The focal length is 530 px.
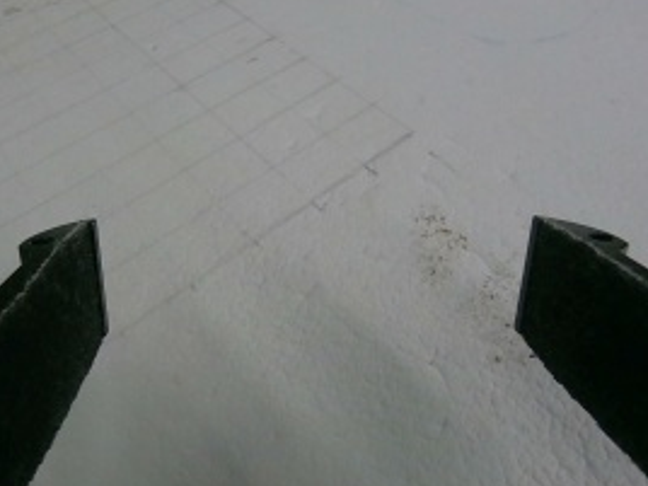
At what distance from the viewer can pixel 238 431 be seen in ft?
0.42

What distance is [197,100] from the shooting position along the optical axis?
7.81 inches

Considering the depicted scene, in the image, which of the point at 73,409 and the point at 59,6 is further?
the point at 59,6

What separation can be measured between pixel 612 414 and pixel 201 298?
0.10 meters

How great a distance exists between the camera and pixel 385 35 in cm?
22.5

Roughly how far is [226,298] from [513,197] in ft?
0.32

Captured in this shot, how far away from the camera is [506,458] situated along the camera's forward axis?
0.13 metres

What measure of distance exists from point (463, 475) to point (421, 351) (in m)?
0.03

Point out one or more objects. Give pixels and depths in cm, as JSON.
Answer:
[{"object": "bare mat", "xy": [228, 119], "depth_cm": 19.3}]

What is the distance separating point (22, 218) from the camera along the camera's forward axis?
0.16 m

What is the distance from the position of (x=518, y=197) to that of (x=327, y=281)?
0.227 feet

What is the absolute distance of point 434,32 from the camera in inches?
8.90

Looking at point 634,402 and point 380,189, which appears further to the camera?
point 380,189

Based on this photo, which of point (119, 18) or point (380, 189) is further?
point (119, 18)

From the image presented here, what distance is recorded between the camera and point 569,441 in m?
0.13

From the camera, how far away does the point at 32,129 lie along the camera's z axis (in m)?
0.19

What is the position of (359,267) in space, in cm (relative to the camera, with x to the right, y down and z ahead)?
(1.0, 0.7, 15.8)

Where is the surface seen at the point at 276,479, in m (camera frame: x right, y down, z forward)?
(-0.011, 0.055, 0.124)
